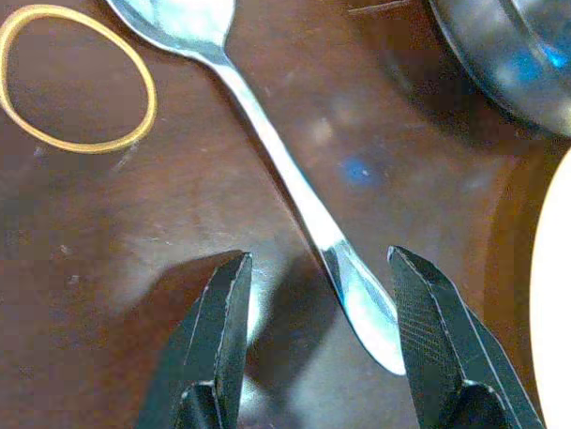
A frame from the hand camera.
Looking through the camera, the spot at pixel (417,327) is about 8.5 cm away.
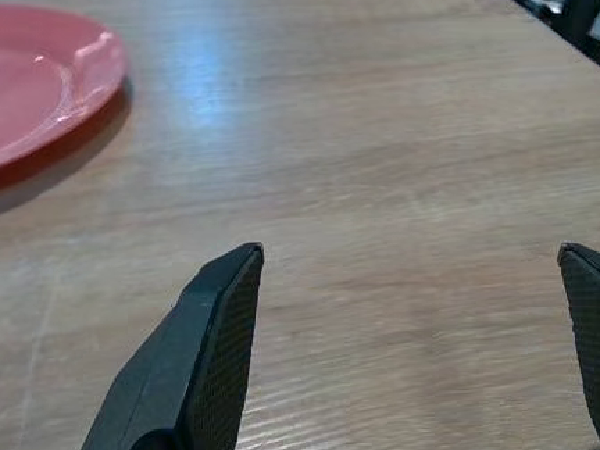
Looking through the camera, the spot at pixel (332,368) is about 19.9 cm away.
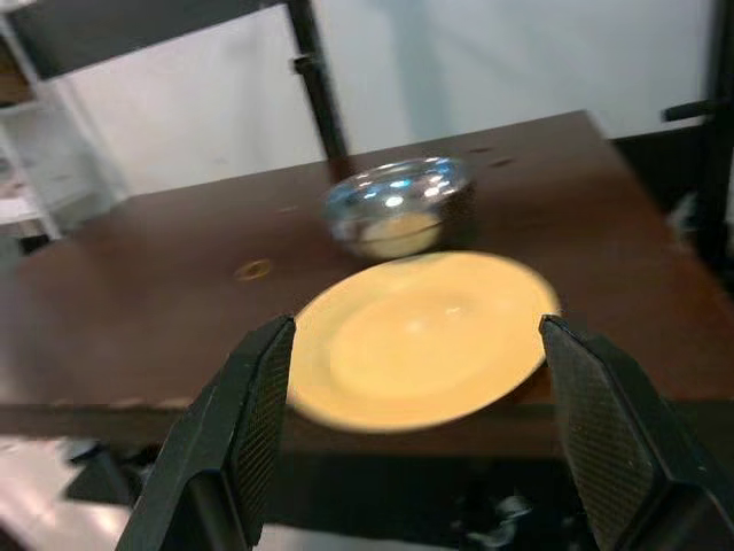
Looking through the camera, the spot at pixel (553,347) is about 10.3 cm away.
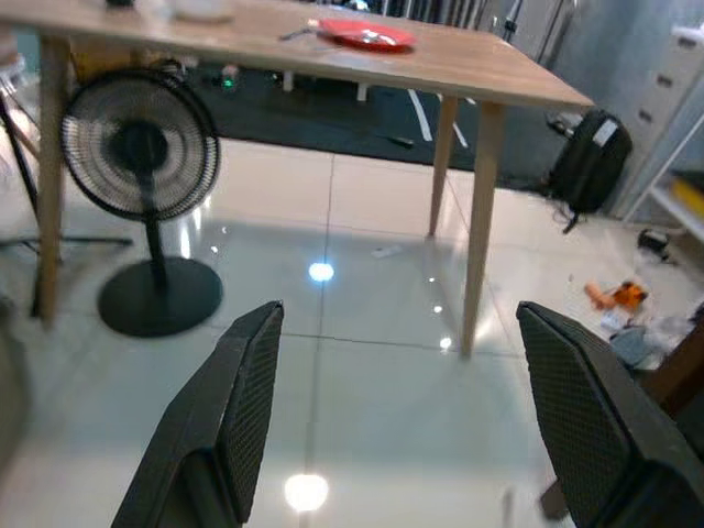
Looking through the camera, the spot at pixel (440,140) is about 129.2 cm away.
